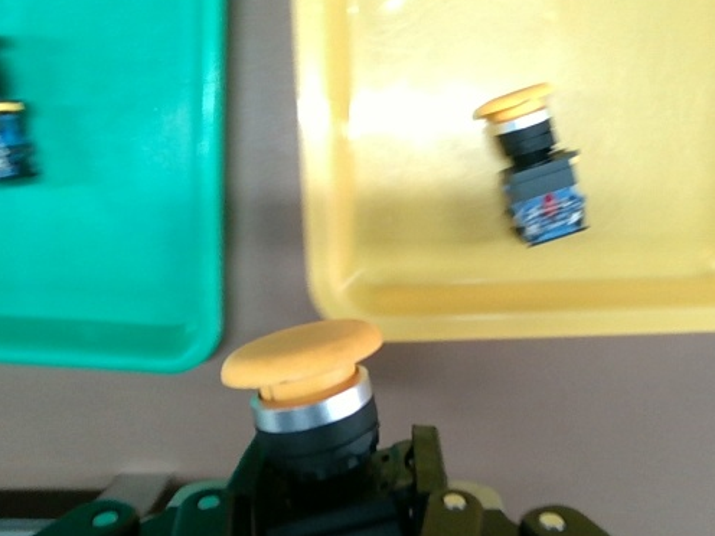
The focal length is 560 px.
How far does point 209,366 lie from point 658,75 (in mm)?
302

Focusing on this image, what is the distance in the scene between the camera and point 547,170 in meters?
0.277

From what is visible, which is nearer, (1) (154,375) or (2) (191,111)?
(2) (191,111)

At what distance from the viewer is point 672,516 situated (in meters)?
0.341

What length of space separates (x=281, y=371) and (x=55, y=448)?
0.950 feet

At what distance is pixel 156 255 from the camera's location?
12.76 inches

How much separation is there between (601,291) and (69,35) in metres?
0.324

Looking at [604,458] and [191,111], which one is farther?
[604,458]

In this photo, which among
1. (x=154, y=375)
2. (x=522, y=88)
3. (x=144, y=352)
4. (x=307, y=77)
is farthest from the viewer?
(x=154, y=375)

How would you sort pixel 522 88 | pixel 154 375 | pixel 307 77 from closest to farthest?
1. pixel 307 77
2. pixel 522 88
3. pixel 154 375

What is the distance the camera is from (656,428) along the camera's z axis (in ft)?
1.083

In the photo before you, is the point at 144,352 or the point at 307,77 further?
the point at 144,352

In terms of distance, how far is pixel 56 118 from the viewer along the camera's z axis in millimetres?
313

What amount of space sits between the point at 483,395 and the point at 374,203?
0.432ft

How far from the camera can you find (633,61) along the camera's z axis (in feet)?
0.950

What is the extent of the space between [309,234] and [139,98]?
121 millimetres

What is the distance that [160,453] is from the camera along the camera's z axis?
0.349m

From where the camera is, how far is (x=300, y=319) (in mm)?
328

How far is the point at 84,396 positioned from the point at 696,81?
396mm

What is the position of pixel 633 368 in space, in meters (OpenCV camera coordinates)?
(0.164, 0.060, 0.323)

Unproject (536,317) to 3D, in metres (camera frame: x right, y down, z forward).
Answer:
(0.098, 0.027, 0.299)

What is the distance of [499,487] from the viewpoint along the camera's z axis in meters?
0.342

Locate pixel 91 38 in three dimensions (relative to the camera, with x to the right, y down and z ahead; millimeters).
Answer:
(-143, -124, 303)
